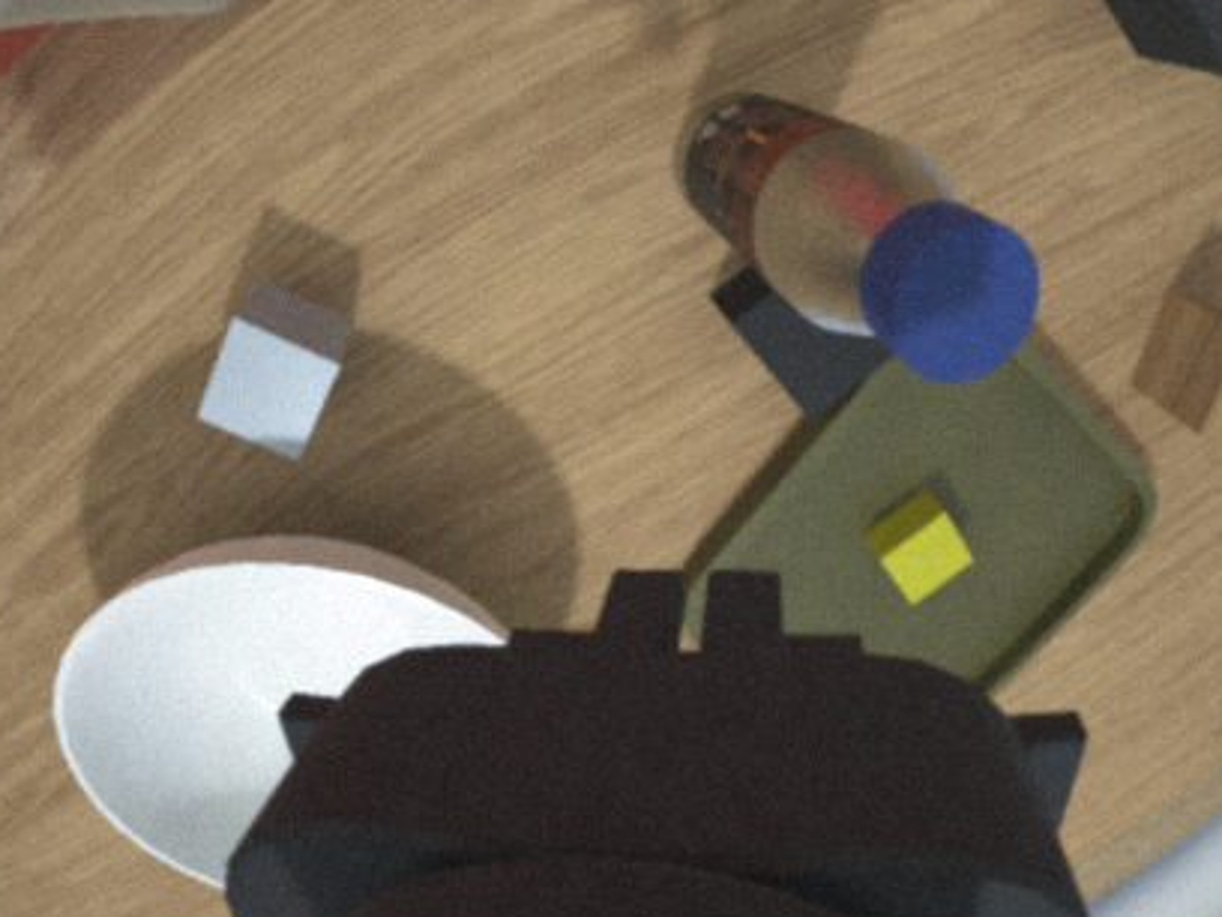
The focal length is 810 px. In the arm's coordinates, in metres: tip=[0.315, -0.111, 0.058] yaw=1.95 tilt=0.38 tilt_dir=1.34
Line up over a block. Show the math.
Block: pixel (798, 343)
Spot straight below the gripper: (592, 325)
Error right in the image ≈ 0.060 m
Error up in the image ≈ -0.004 m
Image right, in the arm's axes = (cos(yaw), sin(yaw)) = (cos(1.95), sin(1.95)) = (-0.370, 0.929)
Image up, in the arm's axes = (-sin(yaw), cos(yaw)) = (-0.929, -0.370)
Move = error right × image right + error up × image up = 0.060 × (-0.370, 0.929) + (-0.004) × (-0.929, -0.370) = (-0.018, 0.057) m
Target = tip + move = (0.315, -0.111) + (-0.018, 0.057) = (0.297, -0.054) m
Distance to move = √((-0.018)² + 0.057²) = 0.060 m
Already lined up (within 0.02 m)? 0.060 ≥ 0.02, so no
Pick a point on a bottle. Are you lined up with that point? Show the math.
Bottle: pixel (858, 232)
Spot straight below the gripper: (592, 325)
Error right in the image ≈ 0.037 m
Error up in the image ≈ 0.056 m
Image right, in the arm's axes = (cos(yaw), sin(yaw)) = (cos(1.95), sin(1.95)) = (-0.370, 0.929)
Image up, in the arm's axes = (-sin(yaw), cos(yaw)) = (-0.929, -0.370)
Move = error right × image right + error up × image up = 0.037 × (-0.370, 0.929) + 0.056 × (-0.929, -0.370) = (-0.066, 0.014) m
Target = tip + move = (0.315, -0.111) + (-0.066, 0.014) = (0.249, -0.097) m
Distance to move = √((-0.066)² + 0.014²) = 0.067 m
Lined up (within 0.02 m)? 0.067 ≥ 0.02, so no
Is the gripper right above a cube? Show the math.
Cube: pixel (277, 370)
Spot straight below the gripper: (592, 325)
Error right in the image ≈ -0.092 m
Error up in the image ≈ 0.015 m (as if seen from straight overhead; perspective puts the point's pixel below the landing spot)
Image right, in the arm's axes = (cos(yaw), sin(yaw)) = (cos(1.95), sin(1.95)) = (-0.370, 0.929)
Image up, in the arm's axes = (-sin(yaw), cos(yaw)) = (-0.929, -0.370)
Move = error right × image right + error up × image up = -0.092 × (-0.370, 0.929) + 0.015 × (-0.929, -0.370) = (0.020, -0.091) m
Target = tip + move = (0.315, -0.111) + (0.020, -0.091) = (0.335, -0.202) m
Distance to move = √(0.020² + (-0.091)²) = 0.093 m
Lined up (within 0.02 m)? 0.093 ≥ 0.02, so no
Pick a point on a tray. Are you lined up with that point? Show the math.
Tray: pixel (992, 489)
Spot straight below the gripper: (592, 325)
Error right in the image ≈ 0.163 m
Error up in the image ≈ -0.095 m
Image right, in the arm's axes = (cos(yaw), sin(yaw)) = (cos(1.95), sin(1.95)) = (-0.370, 0.929)
Image up, in the arm's axes = (-sin(yaw), cos(yaw)) = (-0.929, -0.370)
Move = error right × image right + error up × image up = 0.163 × (-0.370, 0.929) + (-0.095) × (-0.929, -0.370) = (0.028, 0.187) m
Target = tip + move = (0.315, -0.111) + (0.028, 0.187) = (0.343, 0.076) m
Distance to move = √(0.028² + 0.187²) = 0.189 m
Lined up (within 0.02 m)? 0.189 ≥ 0.02, so no
